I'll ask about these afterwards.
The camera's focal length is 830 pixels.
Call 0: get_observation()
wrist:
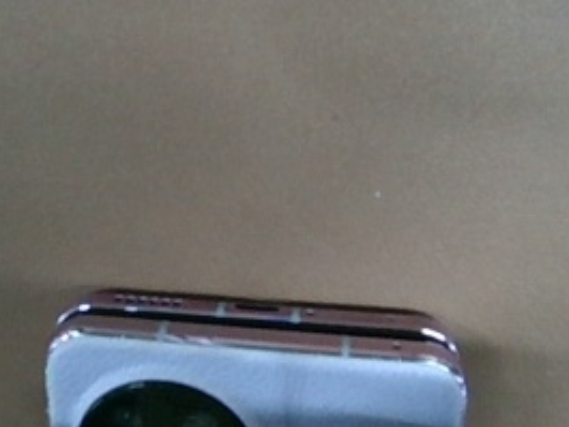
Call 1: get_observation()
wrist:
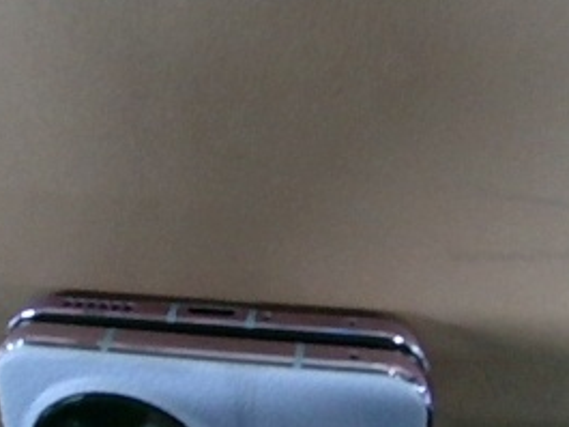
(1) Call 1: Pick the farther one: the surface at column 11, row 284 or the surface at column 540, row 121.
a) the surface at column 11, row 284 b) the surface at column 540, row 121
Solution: a
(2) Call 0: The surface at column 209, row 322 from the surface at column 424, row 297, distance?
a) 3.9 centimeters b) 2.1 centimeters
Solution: a
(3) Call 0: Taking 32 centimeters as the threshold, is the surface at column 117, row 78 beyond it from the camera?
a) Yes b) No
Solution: b
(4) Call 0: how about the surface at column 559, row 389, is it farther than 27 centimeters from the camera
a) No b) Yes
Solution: a
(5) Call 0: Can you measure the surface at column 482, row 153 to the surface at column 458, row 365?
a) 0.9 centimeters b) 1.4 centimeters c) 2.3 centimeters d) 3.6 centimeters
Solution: d
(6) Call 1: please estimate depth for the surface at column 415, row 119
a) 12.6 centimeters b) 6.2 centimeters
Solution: a
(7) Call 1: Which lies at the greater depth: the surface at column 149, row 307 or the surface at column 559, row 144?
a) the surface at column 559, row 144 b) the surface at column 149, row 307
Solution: b
